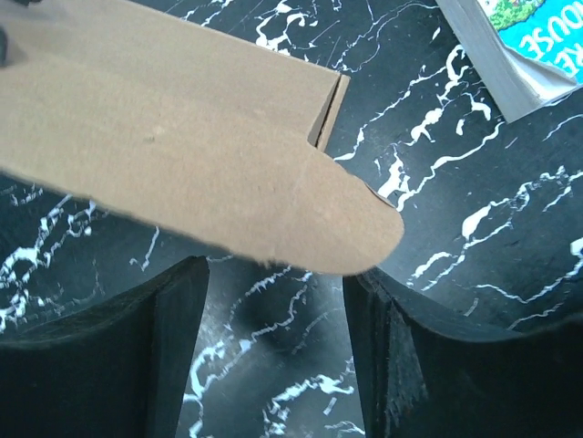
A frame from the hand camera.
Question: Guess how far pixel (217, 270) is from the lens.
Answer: 0.226 m.

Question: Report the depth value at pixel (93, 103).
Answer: 0.105 m.

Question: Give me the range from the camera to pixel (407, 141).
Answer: 0.238 m.

